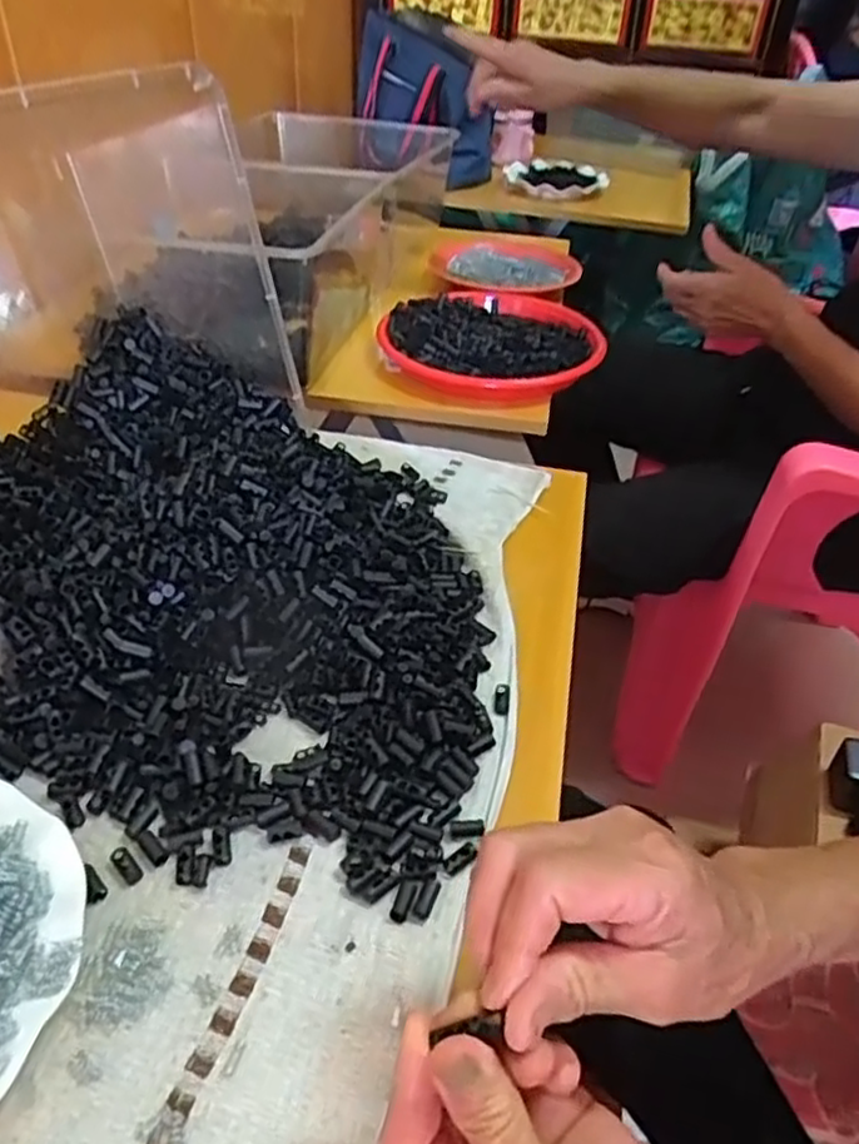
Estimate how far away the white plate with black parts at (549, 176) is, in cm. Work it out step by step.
Edges: (503, 175), (608, 185)
Physical size ≈ 20.3 cm
Size in the image = sqrt((608 - 503)^2 + (185 - 175)^2) = 105 px
Focal length ≈ 810 px
Distance from the camera = focal length * physical size / size in the image = 810 * 20.3 / 105 = 156.6 cm
